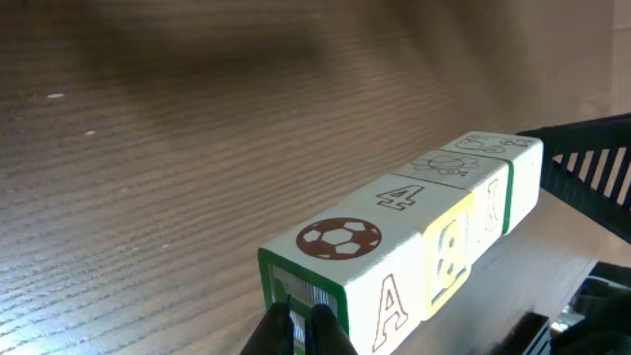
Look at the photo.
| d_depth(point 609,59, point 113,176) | 527 millimeters. |
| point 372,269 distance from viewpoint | 94 millimeters. |
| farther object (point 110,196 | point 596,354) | Point 596,354. |
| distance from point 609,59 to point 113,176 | 795 millimeters. |
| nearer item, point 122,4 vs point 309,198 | Point 122,4. |
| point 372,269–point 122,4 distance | 146 millimeters. |
